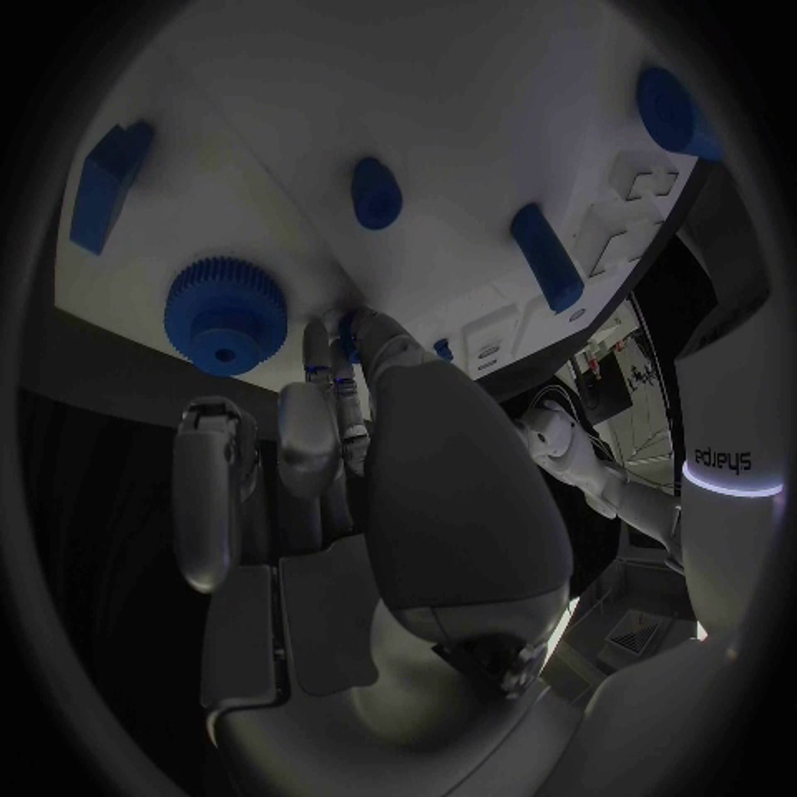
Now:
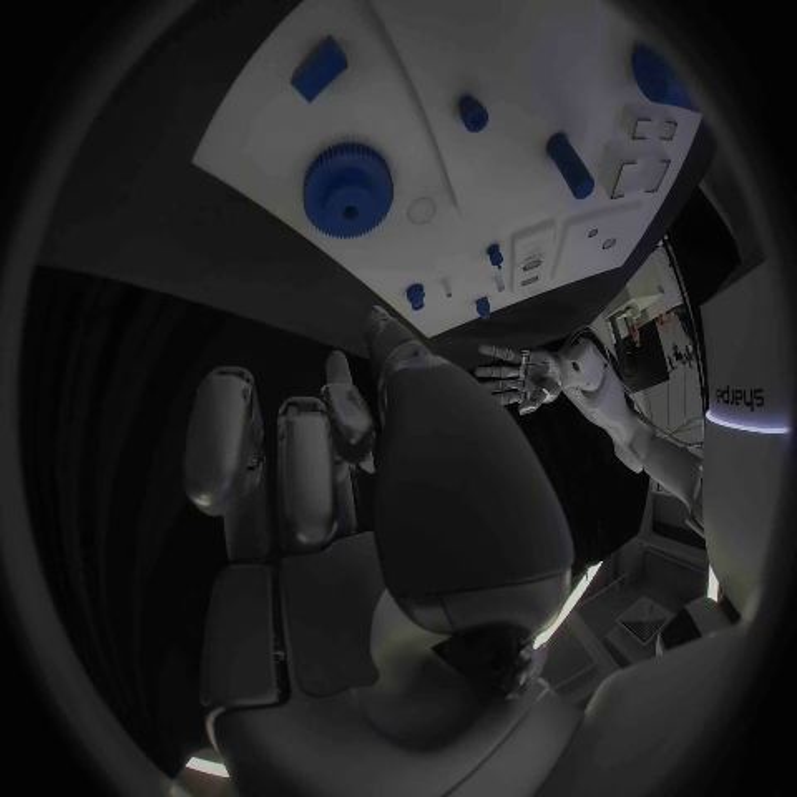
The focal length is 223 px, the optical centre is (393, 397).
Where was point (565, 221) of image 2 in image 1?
[528, 303]
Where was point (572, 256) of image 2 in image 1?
[535, 333]
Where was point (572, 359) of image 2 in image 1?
[537, 430]
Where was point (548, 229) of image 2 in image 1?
[509, 315]
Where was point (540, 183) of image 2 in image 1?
[500, 272]
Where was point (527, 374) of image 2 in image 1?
hidden
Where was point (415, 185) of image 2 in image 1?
[321, 294]
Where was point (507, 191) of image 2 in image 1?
[452, 289]
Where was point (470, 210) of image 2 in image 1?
[402, 316]
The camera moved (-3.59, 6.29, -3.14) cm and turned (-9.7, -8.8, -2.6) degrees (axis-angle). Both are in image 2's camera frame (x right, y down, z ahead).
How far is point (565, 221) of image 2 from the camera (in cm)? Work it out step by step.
Match in image 1: (528, 303)
Lens distortion: too large to triangulate
Depth by eye ~ 16.7 cm
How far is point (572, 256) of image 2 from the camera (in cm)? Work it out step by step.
Match in image 1: (535, 333)
Lens distortion: too large to triangulate
Depth by eye ~ 21.4 cm
